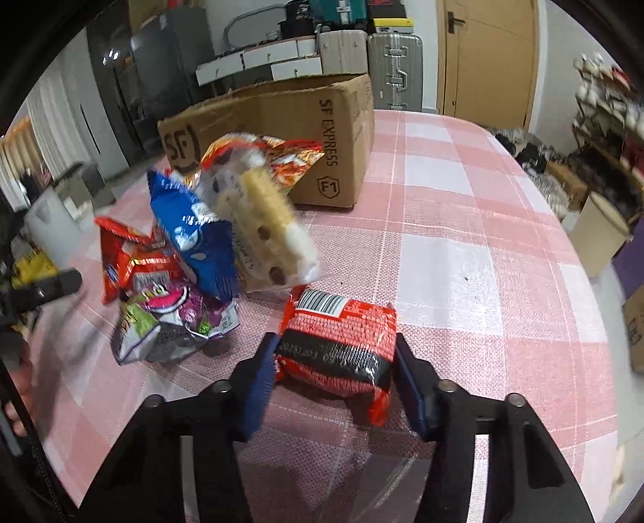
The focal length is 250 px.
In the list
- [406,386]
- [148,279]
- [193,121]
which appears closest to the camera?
[406,386]

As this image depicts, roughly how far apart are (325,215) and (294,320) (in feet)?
0.455

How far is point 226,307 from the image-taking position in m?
0.154

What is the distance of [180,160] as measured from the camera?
0.715 feet

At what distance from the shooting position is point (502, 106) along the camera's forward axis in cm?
157.3

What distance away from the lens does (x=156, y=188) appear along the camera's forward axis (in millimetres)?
118

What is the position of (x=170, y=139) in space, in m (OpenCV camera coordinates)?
(-0.178, -0.152, 0.196)

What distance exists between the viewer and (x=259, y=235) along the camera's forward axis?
0.421ft

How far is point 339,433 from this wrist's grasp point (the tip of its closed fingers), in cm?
5.0

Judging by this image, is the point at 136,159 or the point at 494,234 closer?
the point at 494,234

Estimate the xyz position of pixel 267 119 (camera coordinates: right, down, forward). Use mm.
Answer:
(-53, -129, 167)

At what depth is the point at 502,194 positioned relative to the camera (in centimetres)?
23.7

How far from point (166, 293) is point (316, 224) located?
0.473 feet

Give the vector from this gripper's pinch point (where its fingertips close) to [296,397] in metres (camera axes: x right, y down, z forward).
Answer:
(-0.022, 0.033, 0.001)

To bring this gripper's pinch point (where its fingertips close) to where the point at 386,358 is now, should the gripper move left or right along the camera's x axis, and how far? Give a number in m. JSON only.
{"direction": "right", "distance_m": 0.022}

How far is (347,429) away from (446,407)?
0.233ft

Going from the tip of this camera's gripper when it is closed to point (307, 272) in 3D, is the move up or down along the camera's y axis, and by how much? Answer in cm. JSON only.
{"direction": "up", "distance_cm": 3.9}

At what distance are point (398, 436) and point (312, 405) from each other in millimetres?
52

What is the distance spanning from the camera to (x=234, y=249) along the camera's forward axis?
14.0cm

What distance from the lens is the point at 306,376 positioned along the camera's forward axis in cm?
10.7

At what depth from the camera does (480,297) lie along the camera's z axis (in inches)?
6.19

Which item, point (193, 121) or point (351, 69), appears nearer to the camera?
point (193, 121)

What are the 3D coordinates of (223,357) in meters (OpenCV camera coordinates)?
(-0.073, 0.054, 0.149)

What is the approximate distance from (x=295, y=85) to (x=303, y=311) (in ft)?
1.108

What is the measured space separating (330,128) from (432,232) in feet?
0.401

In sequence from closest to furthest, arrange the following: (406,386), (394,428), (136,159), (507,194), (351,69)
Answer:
(406,386) → (394,428) → (507,194) → (351,69) → (136,159)

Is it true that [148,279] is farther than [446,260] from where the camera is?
No
